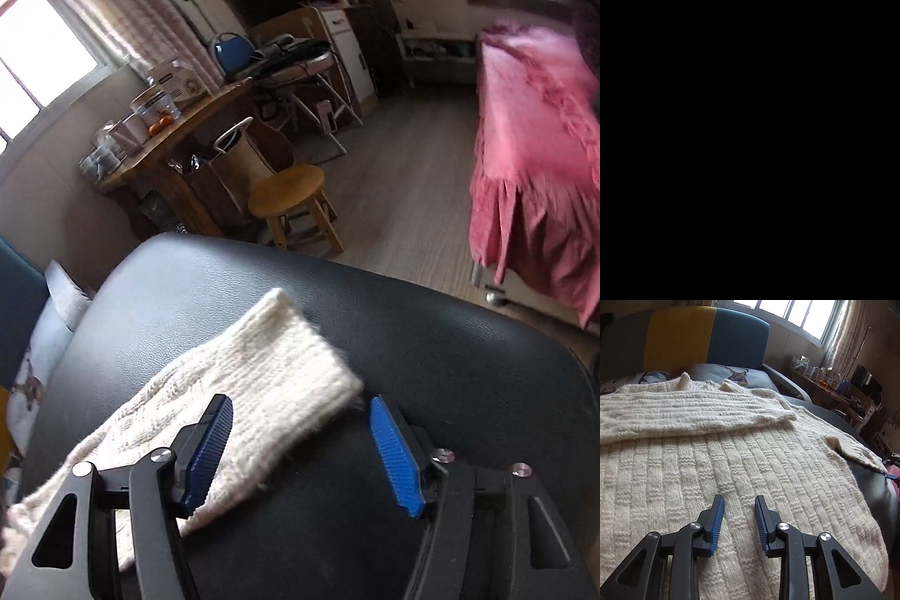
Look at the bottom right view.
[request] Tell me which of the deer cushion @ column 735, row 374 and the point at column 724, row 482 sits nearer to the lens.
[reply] The point at column 724, row 482.
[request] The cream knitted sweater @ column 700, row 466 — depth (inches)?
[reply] Around 5.1 in.
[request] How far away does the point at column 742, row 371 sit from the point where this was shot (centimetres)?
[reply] Around 68.7 cm.
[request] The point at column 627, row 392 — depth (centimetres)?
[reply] Around 17.1 cm.
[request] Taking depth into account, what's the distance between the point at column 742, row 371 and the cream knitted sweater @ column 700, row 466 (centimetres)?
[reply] Around 71.0 cm.
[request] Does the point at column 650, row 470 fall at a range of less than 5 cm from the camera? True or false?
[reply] False.
